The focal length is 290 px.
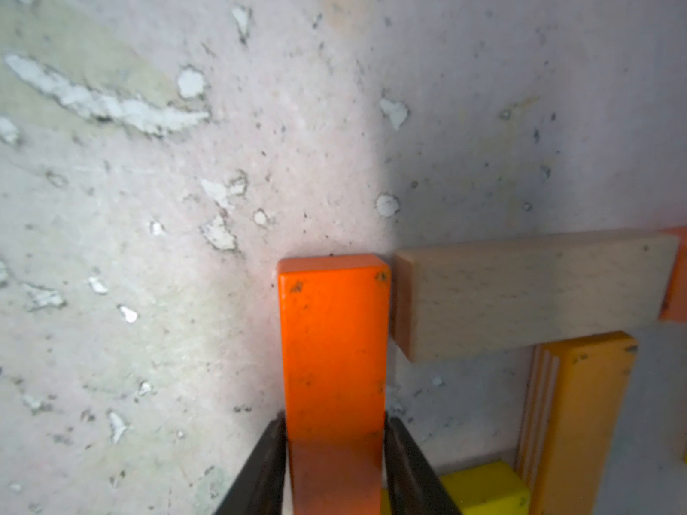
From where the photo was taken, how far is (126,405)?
80 mm

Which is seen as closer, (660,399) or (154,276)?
(154,276)

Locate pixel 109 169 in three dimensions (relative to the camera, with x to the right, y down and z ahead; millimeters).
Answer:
(-56, -20, 67)

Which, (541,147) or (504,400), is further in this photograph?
(504,400)

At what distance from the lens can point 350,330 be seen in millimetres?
77

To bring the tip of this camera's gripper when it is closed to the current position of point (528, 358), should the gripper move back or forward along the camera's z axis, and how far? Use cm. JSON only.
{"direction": "forward", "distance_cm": 2.0}

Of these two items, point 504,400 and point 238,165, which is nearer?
point 238,165

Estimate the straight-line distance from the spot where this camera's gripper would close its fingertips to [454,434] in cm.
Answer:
5.2

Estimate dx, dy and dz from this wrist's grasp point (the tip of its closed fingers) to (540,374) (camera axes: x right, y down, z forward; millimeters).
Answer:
(77, -13, 16)

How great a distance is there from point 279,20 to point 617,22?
3.82 inches

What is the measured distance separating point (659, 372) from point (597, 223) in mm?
81

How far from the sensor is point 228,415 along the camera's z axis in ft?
0.289

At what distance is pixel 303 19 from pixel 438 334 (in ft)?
0.274

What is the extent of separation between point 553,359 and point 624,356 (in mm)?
24

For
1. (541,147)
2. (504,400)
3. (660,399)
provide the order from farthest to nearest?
(660,399) > (504,400) > (541,147)

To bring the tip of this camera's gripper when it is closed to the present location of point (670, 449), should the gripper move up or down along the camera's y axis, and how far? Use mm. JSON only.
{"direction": "down", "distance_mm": 35}

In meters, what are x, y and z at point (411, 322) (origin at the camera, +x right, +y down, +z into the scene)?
(0.019, 0.017, 0.081)

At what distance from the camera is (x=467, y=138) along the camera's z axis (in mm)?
87

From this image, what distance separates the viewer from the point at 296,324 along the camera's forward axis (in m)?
0.074

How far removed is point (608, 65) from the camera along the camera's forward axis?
0.305ft

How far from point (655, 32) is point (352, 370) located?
13.0 centimetres

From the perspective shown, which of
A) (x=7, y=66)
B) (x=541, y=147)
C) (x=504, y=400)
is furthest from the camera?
(x=504, y=400)

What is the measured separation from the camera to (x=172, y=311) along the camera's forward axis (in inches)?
3.05

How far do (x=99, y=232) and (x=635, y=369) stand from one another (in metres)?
0.201

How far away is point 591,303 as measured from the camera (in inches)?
3.73

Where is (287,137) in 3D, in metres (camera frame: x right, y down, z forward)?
(-0.015, -0.029, 0.075)

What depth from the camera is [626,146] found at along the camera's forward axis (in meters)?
0.101
